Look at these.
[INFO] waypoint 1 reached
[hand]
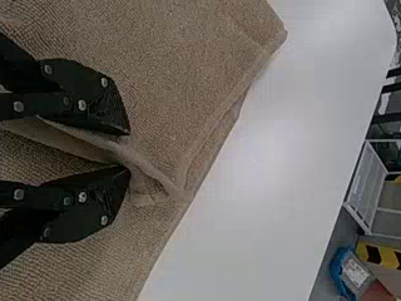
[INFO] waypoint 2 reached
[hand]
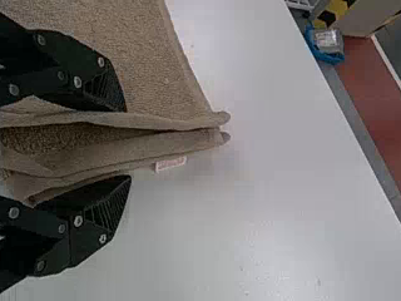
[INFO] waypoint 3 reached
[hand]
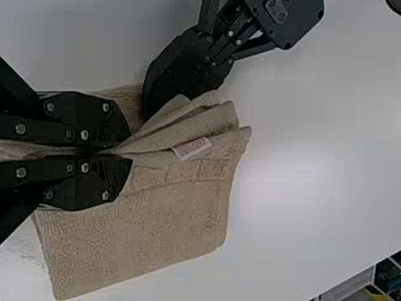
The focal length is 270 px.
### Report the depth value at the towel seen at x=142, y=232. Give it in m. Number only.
0.288

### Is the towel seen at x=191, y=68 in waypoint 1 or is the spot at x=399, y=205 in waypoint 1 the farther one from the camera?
spot at x=399, y=205 in waypoint 1

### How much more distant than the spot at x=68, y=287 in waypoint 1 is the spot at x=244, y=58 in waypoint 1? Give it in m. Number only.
0.089

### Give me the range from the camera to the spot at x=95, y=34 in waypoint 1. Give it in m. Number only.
0.212

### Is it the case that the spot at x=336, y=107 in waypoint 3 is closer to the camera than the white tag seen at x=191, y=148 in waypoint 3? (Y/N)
N.

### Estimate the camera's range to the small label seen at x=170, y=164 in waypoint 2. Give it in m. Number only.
0.222

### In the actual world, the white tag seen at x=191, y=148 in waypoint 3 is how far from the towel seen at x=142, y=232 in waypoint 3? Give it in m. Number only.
0.107

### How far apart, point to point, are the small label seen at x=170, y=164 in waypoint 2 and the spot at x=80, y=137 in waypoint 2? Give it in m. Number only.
0.068

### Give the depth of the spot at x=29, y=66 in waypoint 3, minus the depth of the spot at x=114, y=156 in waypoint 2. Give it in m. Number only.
0.040

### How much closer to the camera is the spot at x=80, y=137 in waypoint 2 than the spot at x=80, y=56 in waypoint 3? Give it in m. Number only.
0.045

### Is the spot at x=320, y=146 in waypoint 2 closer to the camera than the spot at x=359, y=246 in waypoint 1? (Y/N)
Y.

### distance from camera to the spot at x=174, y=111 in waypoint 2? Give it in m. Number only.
0.238

